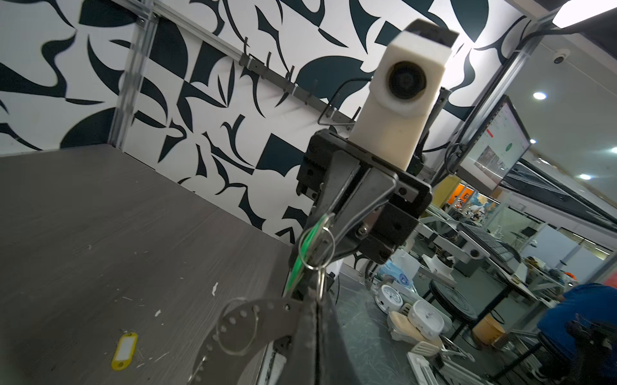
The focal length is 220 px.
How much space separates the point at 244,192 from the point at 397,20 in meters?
0.711

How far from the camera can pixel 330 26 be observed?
64.6cm

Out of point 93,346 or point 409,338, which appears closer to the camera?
point 93,346

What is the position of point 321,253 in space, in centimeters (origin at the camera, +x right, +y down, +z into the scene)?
(0.2, 3.1, 10.3)

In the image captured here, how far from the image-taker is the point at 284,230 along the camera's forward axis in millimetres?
827

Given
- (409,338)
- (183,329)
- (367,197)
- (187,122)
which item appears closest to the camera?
(367,197)

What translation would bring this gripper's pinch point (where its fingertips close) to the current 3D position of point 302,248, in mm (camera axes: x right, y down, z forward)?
(-6, -23, 7)

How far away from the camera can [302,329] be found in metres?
0.073

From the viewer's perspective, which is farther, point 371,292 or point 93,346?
point 371,292

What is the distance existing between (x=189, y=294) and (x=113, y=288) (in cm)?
12.2

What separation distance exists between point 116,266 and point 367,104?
53.9 cm

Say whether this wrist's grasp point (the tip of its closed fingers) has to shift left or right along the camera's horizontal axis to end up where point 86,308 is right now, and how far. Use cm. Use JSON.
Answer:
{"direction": "left", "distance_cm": 36.5}

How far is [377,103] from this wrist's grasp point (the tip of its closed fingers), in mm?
119

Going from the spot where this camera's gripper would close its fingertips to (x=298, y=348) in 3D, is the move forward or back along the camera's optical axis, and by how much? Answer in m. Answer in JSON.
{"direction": "back", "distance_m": 0.028}

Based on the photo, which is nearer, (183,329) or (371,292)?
(183,329)

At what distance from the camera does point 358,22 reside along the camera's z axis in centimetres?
63.9

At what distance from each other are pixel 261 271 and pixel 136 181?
0.455 metres

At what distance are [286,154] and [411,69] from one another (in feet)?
2.164

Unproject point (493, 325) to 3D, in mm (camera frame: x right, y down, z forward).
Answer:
(1928, 1449, 2355)

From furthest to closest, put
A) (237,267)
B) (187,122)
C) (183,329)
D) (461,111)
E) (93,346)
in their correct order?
(187,122)
(461,111)
(237,267)
(183,329)
(93,346)

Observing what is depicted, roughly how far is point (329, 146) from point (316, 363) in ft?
0.404

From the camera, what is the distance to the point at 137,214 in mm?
545

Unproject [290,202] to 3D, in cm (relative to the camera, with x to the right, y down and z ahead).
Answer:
(-9.5, 6.3, 79.6)

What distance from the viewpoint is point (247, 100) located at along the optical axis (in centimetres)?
71.6

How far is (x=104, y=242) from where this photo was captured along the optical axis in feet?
1.455

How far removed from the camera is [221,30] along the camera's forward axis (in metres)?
0.669

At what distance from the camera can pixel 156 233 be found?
524 mm
